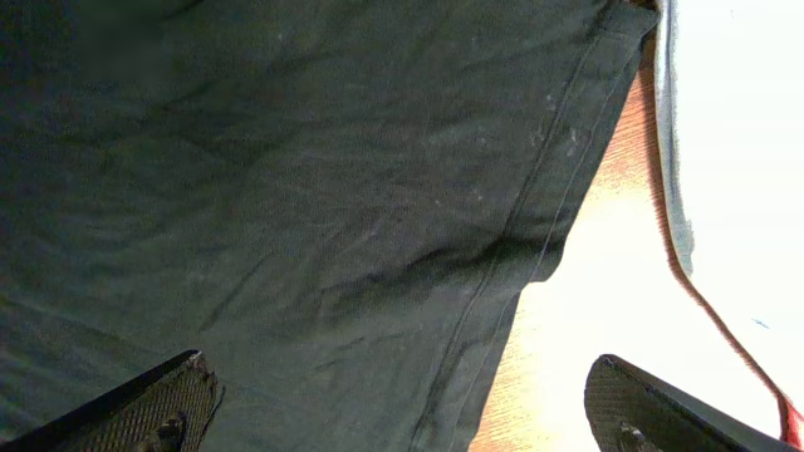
[request] can u tell if the light grey-blue garment at [730, 67] is left or right of gripper
Options: left | right
[reply] right
[request] Does the black fabric at [297, 167] lie closer than 0.1 meters to the tips of the claw?
Options: Yes | No
[reply] No
[request] For the gripper to line up with the light grey-blue garment at [730, 67], what vertical move in the gripper's frame is needed?
Options: down by 0.059 meters | up by 0.059 meters
[reply] up by 0.059 meters
[request] remaining end effector advance to the light grey-blue garment at [730, 67]?
Options: 0.154 meters | 0.078 meters | 0.109 meters
[reply] 0.154 meters
